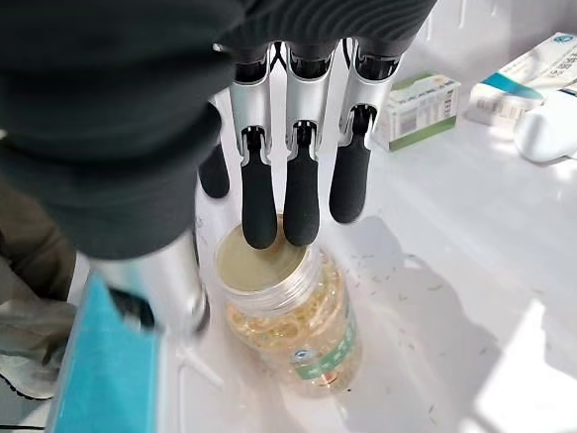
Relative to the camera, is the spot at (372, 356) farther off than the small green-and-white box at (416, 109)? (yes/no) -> no
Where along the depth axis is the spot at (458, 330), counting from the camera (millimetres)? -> 158 millimetres
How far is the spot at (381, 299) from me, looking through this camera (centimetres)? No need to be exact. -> 18 centimetres
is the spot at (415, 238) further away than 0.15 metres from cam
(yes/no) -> yes
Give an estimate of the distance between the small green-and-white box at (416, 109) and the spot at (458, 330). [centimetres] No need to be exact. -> 18 centimetres
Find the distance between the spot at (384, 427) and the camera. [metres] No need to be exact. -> 0.14 metres
